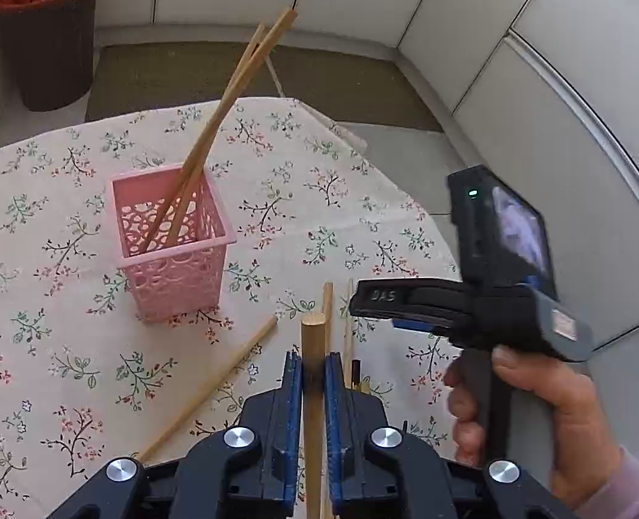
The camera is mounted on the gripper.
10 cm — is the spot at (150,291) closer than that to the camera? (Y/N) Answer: N
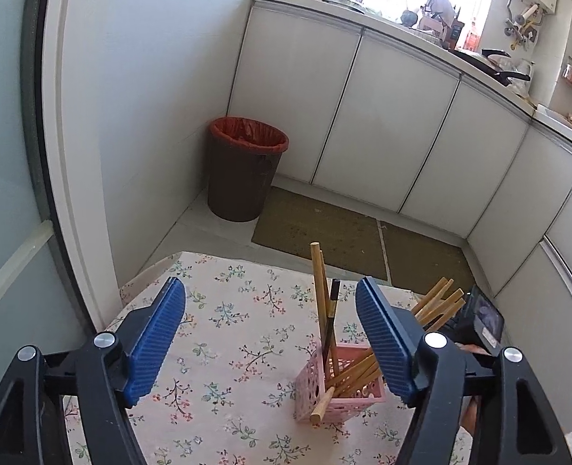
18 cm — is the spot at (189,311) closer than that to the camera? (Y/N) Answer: N
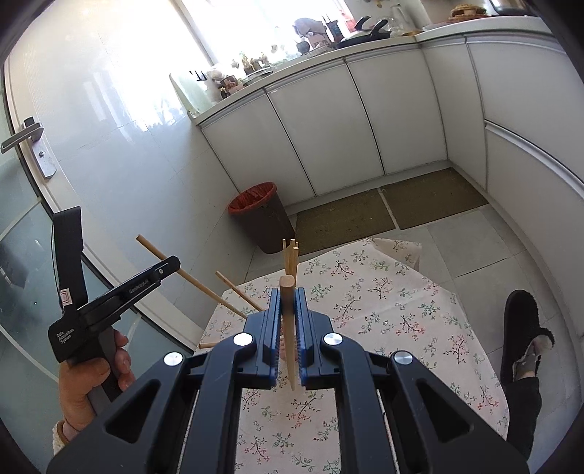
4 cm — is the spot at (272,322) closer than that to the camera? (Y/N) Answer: N
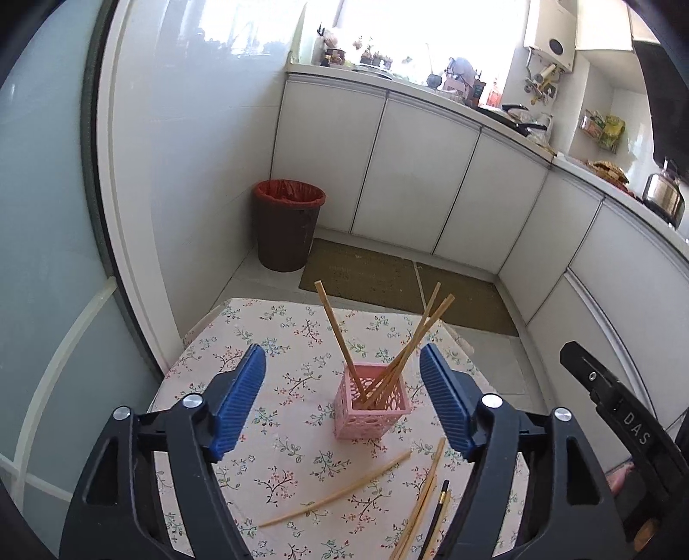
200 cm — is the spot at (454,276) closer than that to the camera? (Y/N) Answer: Y
